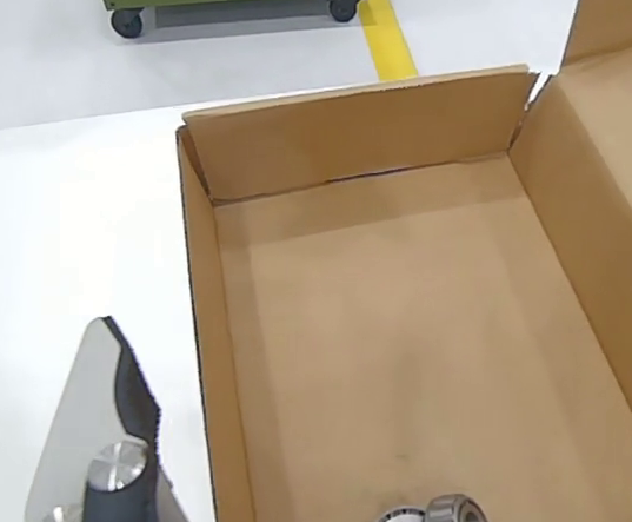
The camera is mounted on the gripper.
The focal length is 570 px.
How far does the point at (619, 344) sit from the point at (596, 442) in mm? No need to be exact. about 53 mm
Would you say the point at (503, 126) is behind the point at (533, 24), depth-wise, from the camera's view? no
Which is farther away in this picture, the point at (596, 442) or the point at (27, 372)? the point at (27, 372)
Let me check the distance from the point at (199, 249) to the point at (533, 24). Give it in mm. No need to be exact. about 1389 mm
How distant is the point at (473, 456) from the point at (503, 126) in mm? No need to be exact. about 207 mm
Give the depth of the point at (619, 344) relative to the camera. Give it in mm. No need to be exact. about 271 mm
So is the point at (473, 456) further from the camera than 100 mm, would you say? yes
